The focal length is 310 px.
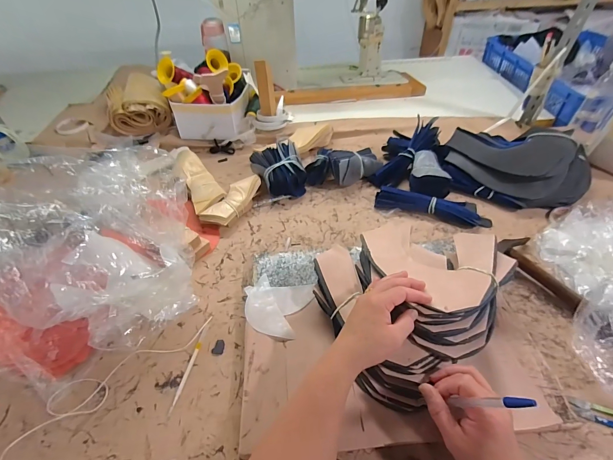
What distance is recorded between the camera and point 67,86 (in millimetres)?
1245

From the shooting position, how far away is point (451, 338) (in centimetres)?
37.3

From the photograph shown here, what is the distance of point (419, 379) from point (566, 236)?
403 mm

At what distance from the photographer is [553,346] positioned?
17.39 inches

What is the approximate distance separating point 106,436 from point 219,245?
1.054 ft

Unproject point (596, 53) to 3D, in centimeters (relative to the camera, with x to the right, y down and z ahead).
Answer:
(104.0, -63.1, 110.8)

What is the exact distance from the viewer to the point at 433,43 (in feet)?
6.420

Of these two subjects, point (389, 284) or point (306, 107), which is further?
point (306, 107)

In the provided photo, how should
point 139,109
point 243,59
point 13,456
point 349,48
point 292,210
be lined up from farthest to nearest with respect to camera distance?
1. point 349,48
2. point 243,59
3. point 139,109
4. point 292,210
5. point 13,456

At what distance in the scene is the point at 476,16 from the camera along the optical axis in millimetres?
1813

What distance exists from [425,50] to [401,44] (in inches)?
8.65

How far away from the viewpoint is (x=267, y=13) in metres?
0.856

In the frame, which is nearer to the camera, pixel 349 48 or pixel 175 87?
pixel 175 87

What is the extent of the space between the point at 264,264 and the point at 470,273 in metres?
0.321

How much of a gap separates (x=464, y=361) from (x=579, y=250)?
32.1 centimetres

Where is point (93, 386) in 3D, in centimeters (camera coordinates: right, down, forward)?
(-28.9, 21.2, 42.0)

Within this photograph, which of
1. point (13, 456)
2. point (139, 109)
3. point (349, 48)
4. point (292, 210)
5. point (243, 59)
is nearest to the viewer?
point (13, 456)

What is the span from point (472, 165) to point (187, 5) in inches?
41.50

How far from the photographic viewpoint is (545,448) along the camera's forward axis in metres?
0.360

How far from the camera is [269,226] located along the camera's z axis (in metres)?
0.630

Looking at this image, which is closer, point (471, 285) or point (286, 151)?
point (471, 285)

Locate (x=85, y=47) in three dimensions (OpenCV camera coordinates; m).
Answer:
(-0.948, -0.785, 1.339)

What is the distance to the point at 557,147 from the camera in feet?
2.037
